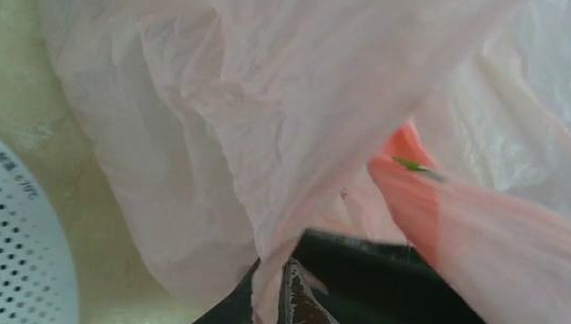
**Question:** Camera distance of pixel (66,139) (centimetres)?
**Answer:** 25.3 centimetres

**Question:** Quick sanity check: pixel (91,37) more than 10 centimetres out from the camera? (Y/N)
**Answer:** Y

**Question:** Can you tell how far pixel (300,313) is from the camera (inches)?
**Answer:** 3.7 inches

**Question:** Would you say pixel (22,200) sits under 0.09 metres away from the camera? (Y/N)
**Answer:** N

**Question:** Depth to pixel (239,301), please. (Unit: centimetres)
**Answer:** 10.0 centimetres

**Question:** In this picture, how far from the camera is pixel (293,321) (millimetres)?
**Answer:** 89 millimetres

